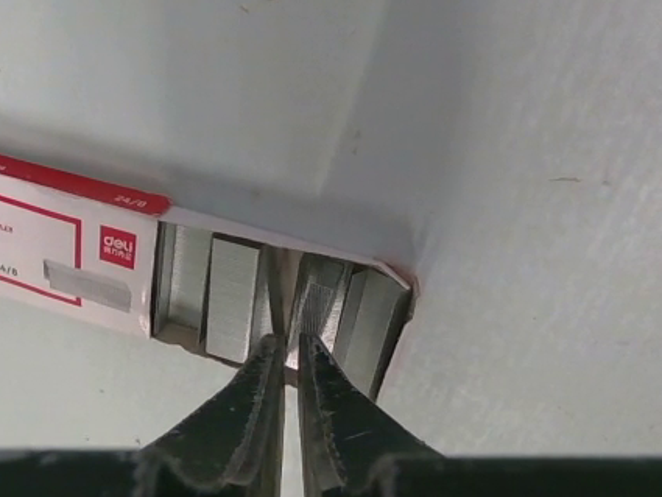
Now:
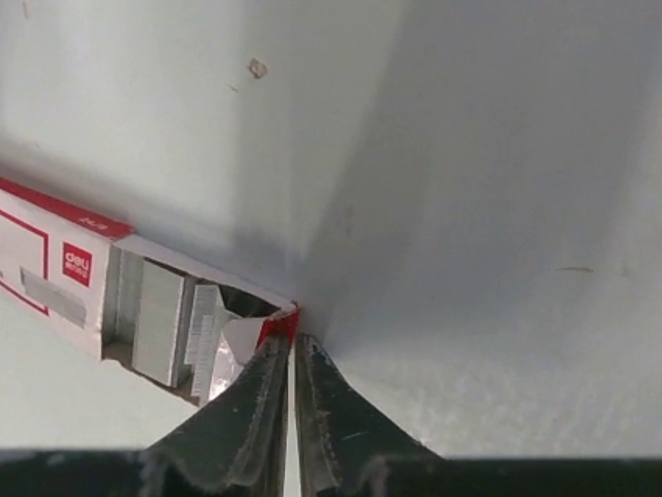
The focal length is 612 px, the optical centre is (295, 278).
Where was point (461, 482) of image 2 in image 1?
on the gripper
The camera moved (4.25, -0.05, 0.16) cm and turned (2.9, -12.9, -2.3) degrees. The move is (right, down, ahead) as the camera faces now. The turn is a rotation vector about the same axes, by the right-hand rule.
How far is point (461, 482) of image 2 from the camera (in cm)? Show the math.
Match in image 1: it moves with the camera, so can't triangulate
Estimated depth ≈ 3.3 cm
